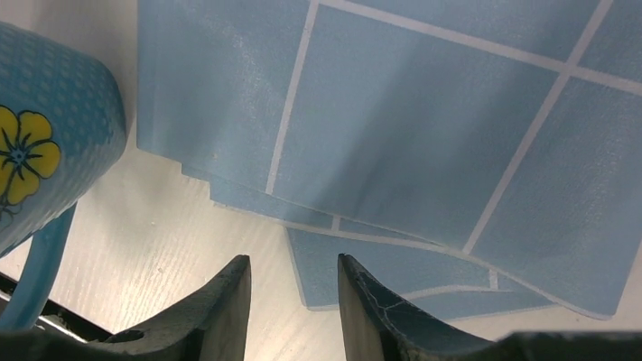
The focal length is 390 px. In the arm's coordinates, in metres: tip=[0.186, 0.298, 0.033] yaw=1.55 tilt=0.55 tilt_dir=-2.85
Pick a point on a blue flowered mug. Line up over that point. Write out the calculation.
Blue flowered mug: at (21, 121)
Going straight down, the gripper lands at: (303, 235)
Offset right in the image ≈ -0.063 m
Offset up in the image ≈ 0.057 m
Image right, in the arm's axes = (cos(yaw), sin(yaw)) = (cos(1.55), sin(1.55)) = (0.021, 1.000)
Image up, in the arm's axes = (-sin(yaw), cos(yaw)) = (-1.000, 0.021)
Move = offset right * image right + offset up * image up = -0.063 * (0.021, 1.000) + 0.057 * (-1.000, 0.021) = (-0.058, -0.062) m
Goal = tip + move = (0.186, 0.298) + (-0.058, -0.062) = (0.128, 0.236) m
Length of the move = sqrt((-0.058)^2 + (-0.062)^2) = 0.085 m
Lined up before moving (within 0.02 m)? 0.085 >= 0.02, so no
